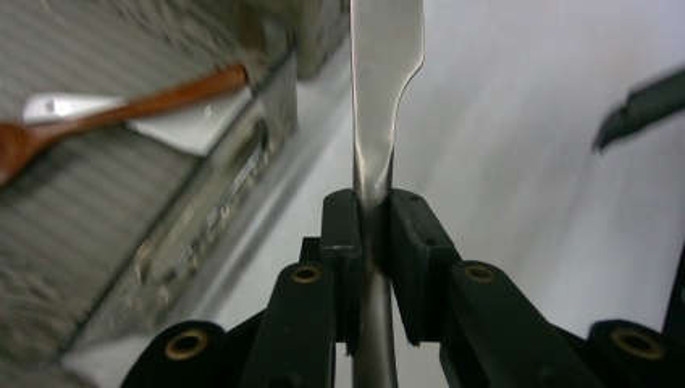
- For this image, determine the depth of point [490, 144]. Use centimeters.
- 23.2 cm
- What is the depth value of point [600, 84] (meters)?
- 0.254 m
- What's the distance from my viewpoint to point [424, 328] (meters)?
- 0.076 m
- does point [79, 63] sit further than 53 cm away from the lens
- no
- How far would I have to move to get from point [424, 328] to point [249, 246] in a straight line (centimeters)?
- 14.0 cm
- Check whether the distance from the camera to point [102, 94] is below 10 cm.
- no
